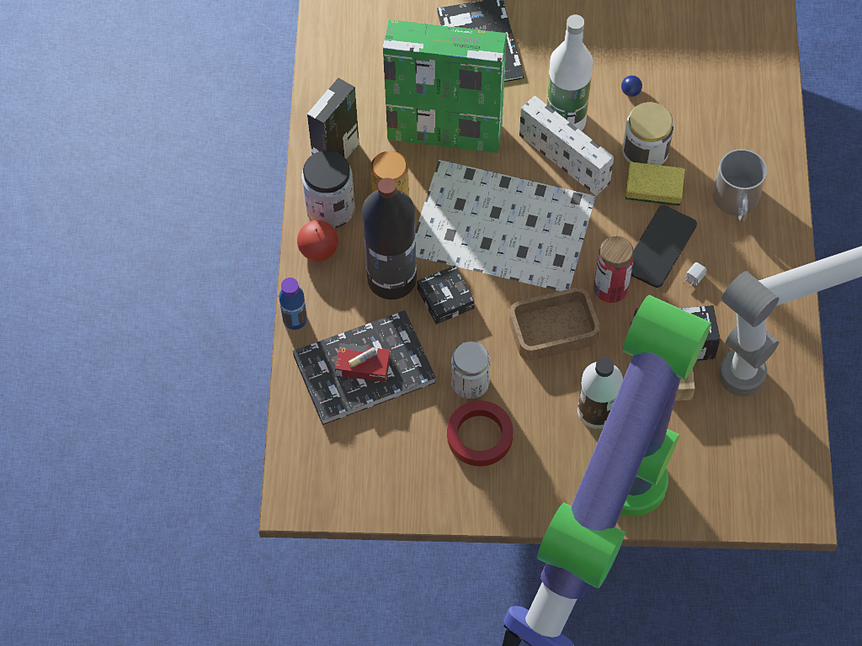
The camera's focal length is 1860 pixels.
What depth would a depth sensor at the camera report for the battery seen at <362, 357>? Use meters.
3.17

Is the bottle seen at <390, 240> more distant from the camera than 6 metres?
no

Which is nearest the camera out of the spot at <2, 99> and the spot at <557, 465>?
spot at <557, 465>

